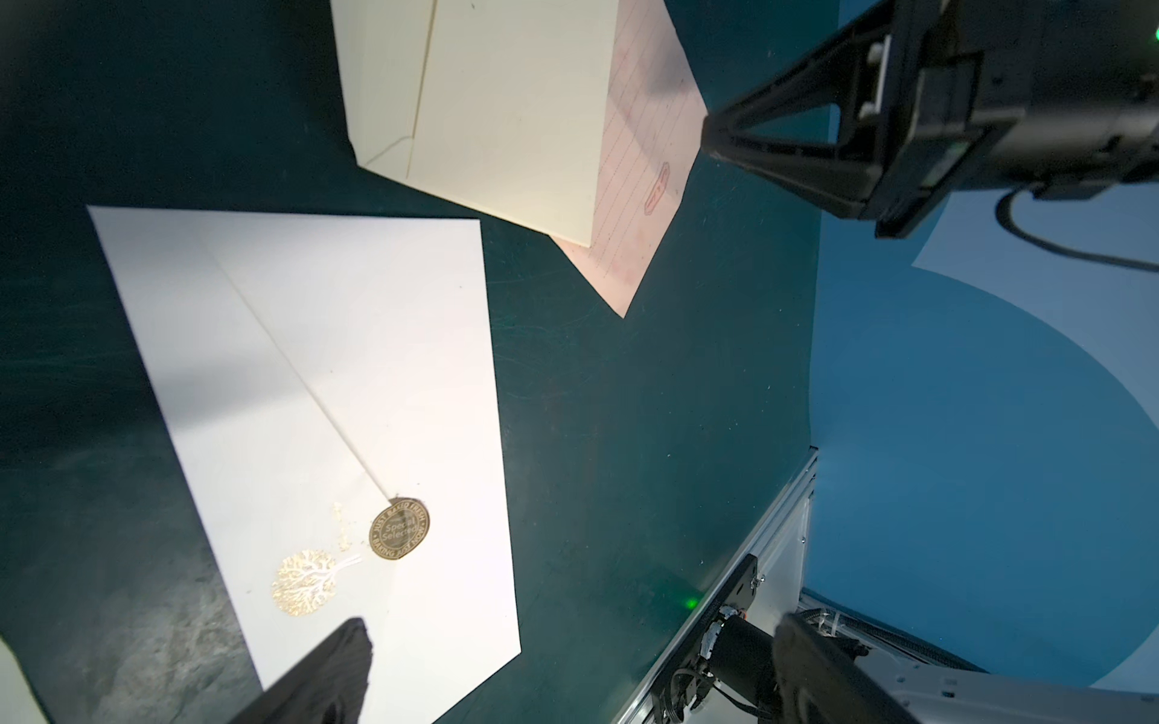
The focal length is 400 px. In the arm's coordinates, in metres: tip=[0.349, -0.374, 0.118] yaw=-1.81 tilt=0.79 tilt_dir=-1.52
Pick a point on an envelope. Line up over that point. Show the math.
Envelope: at (311, 327)
Where the gripper would land: (401, 474)
Gap right in the image ~ -0.023 m
Gap up in the image ~ 0.057 m
Image right, in the arm's axes = (cos(yaw), sin(yaw)) = (cos(-1.81), sin(-1.81)) = (-0.237, -0.972)
Image up, in the arm's axes = (-sin(yaw), cos(yaw)) = (0.972, -0.237)
Move = gap right * image right + gap up * image up = -0.023 * (-0.237, -0.972) + 0.057 * (0.972, -0.237) = (0.061, 0.009) m
Goal = tip + move = (0.349, -0.374) + (0.061, 0.009) = (0.410, -0.365) m
Distance to move = sqrt(0.061**2 + 0.009**2) = 0.062 m
Lined up already (within 0.02 m)? 0.062 >= 0.02, so no
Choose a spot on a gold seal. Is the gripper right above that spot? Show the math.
Gold seal: at (400, 526)
Where the gripper would land: (401, 474)
Gap right in the image ~ -0.002 m
Gap up in the image ~ -0.022 m
Image right, in the arm's axes = (cos(yaw), sin(yaw)) = (cos(-1.81), sin(-1.81)) = (-0.237, -0.972)
Image up, in the arm's axes = (-sin(yaw), cos(yaw)) = (0.972, -0.237)
Move = gap right * image right + gap up * image up = -0.002 * (-0.237, -0.972) + (-0.022) * (0.972, -0.237) = (-0.021, 0.007) m
Goal = tip + move = (0.349, -0.374) + (-0.021, 0.007) = (0.328, -0.367) m
Distance to move = sqrt((-0.021)**2 + 0.007**2) = 0.022 m
Lined up (within 0.02 m)? 0.022 >= 0.02, so no
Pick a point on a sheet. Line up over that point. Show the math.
Sheet: at (654, 116)
Where the gripper would land: (401, 474)
Gap right in the image ~ 0.154 m
Gap up in the image ~ 0.152 m
Image right, in the arm's axes = (cos(yaw), sin(yaw)) = (cos(-1.81), sin(-1.81)) = (-0.237, -0.972)
Image up, in the arm's axes = (-sin(yaw), cos(yaw)) = (0.972, -0.237)
Move = gap right * image right + gap up * image up = 0.154 * (-0.237, -0.972) + 0.152 * (0.972, -0.237) = (0.111, -0.186) m
Goal = tip + move = (0.349, -0.374) + (0.111, -0.186) = (0.460, -0.560) m
Distance to move = sqrt(0.111**2 + (-0.186)**2) = 0.217 m
Lined up already (within 0.02 m)? 0.217 >= 0.02, so no
